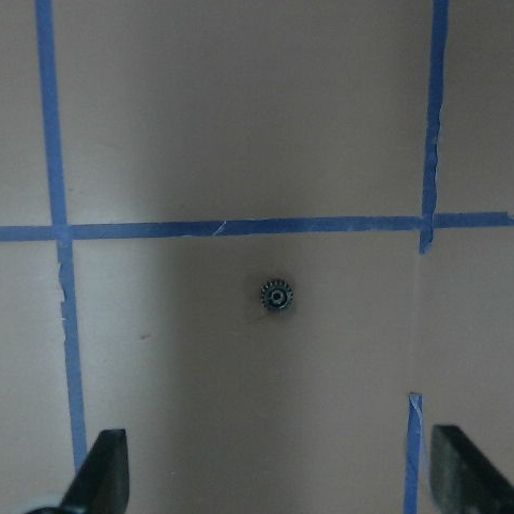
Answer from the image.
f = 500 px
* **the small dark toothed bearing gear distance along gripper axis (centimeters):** 17.6
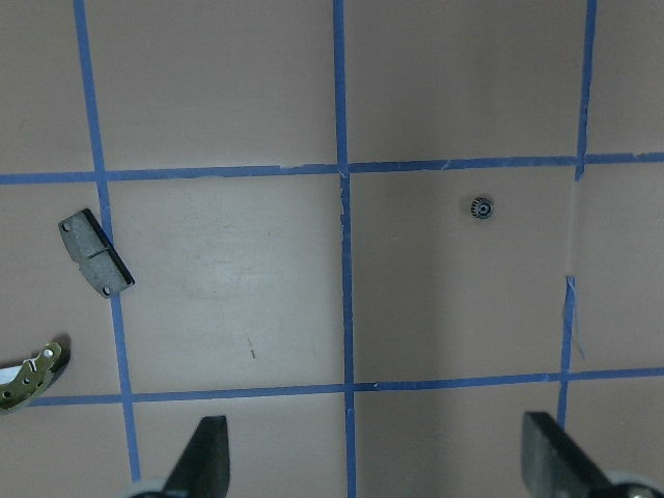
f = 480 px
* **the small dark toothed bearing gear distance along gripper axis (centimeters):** 34.4
